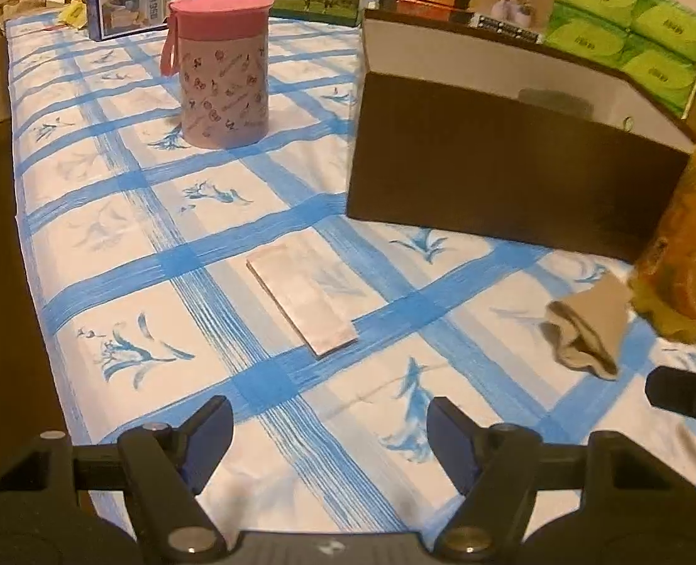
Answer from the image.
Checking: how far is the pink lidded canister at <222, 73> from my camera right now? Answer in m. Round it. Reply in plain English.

The estimated depth of the pink lidded canister at <222, 73> from the camera is 0.37 metres.

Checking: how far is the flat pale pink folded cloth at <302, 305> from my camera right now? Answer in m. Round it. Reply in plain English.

The estimated depth of the flat pale pink folded cloth at <302, 305> from the camera is 0.29 metres.

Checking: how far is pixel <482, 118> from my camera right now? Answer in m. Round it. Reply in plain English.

The estimated depth of pixel <482, 118> from the camera is 0.29 metres.

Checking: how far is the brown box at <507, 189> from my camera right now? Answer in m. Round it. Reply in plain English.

The estimated depth of the brown box at <507, 189> from the camera is 0.33 metres.

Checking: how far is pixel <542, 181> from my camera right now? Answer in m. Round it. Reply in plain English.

The estimated depth of pixel <542, 181> from the camera is 0.33 metres.

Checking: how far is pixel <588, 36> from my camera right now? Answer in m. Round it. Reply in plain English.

The estimated depth of pixel <588, 36> from the camera is 0.61 metres.

